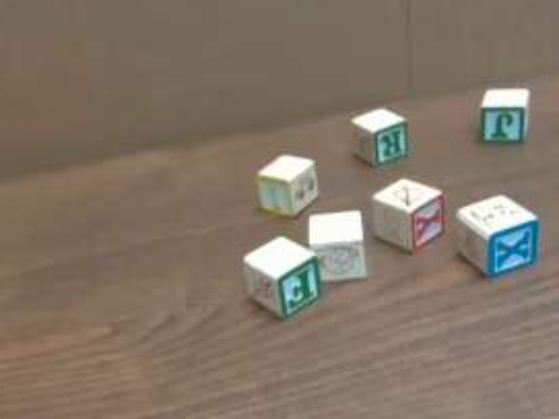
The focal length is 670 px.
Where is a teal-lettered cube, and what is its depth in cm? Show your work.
Position in the image: (504, 110)
Edges: (505, 89), (505, 141)
Span in the image = 141 - 89 = 52 px
True span ≈ 3.8 cm
Depth = focal length × true span / span in the image = 670 × 3.8 / 52 = 49.0 cm
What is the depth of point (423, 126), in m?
0.550
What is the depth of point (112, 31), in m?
0.595
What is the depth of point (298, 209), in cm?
47.2
